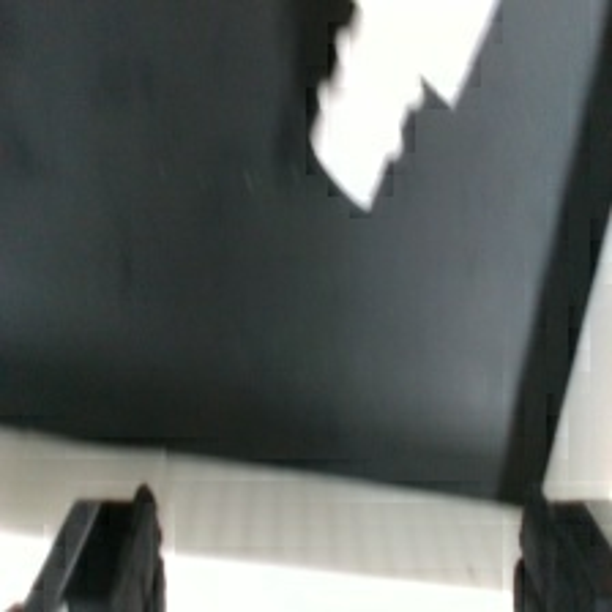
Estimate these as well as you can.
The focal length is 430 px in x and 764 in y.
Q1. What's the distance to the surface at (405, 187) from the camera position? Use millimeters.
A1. Roughly 140 mm

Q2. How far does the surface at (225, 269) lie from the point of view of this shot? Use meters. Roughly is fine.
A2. Roughly 0.15 m

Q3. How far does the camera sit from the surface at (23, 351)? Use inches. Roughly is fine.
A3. Roughly 6 in

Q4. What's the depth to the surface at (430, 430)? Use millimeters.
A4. Roughly 163 mm

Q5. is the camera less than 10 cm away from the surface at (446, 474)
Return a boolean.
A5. False

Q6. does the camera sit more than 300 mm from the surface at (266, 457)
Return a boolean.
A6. False

